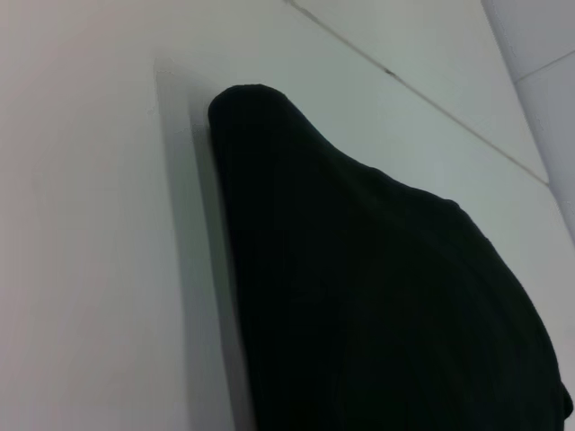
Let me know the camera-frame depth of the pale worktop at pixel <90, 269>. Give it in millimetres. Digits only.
172
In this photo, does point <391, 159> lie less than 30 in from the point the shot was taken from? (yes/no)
yes
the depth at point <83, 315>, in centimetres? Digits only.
16.4
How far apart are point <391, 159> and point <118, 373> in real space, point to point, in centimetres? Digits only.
27.6
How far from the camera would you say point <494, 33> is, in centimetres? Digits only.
89.3
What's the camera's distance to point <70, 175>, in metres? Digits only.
0.180
